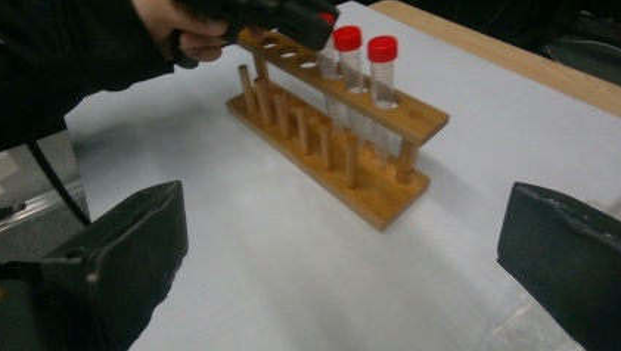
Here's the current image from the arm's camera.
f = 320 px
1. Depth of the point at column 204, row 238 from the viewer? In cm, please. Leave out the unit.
27.8
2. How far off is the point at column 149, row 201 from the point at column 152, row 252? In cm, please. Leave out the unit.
1.2
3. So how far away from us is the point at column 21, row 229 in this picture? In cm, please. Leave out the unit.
115.7
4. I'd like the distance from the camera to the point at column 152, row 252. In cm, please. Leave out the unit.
6.9
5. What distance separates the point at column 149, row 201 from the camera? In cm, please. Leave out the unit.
7.3
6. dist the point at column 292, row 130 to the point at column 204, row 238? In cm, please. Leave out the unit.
14.0
